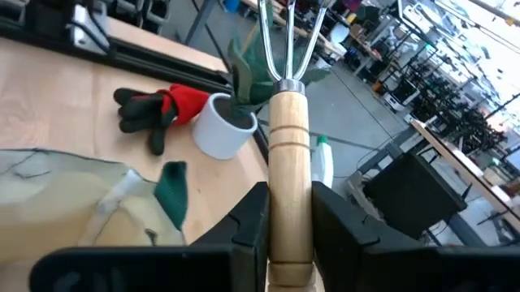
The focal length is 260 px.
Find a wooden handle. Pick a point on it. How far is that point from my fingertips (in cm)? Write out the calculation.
Where the fingertips would meet: at (287, 193), depth ≈ 10.9 cm
Wooden handle: at (291, 250), depth ≈ 8.7 cm
Forward = object depth - fingertip depth = 8.7 - 10.9 = -2.2 cm
Right of the fingertips ≈ -0.1 cm
Down from the fingertips ≈ 1.5 cm
Straight-line distance = sqrt(forward^2 + right^2 + down^2) = sqrt((-2.2)^2 + (-0.1)^2 + 1.5^2) = 2.7 cm
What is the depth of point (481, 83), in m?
4.250
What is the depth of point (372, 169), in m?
2.563
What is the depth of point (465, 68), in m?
4.403
